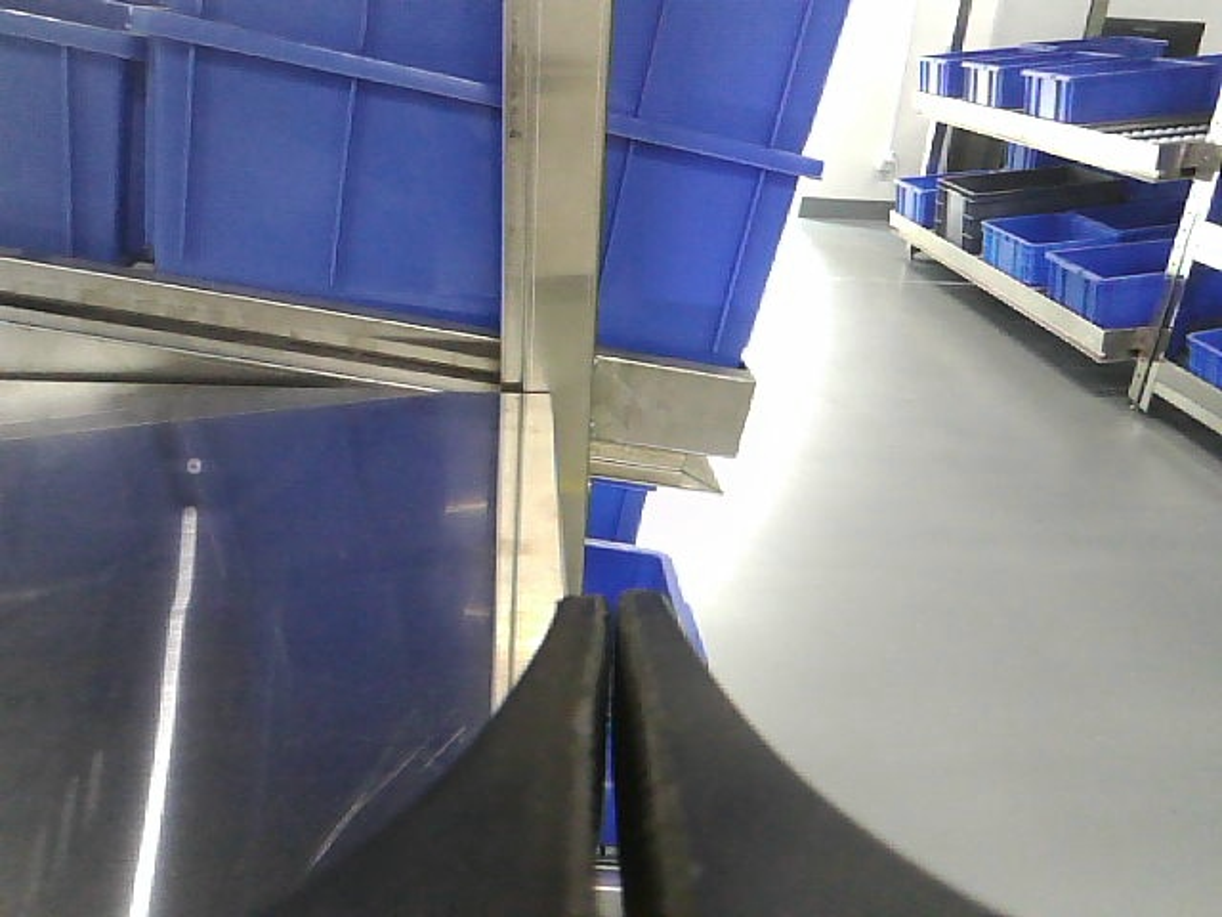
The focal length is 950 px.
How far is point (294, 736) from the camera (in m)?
0.334
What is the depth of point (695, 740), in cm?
8.2
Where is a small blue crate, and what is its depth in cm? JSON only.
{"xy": [1114, 285], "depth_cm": 288.0}
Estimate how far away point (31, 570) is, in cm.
41.7
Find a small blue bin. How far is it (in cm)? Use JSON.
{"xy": [69, 62], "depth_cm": 63.3}
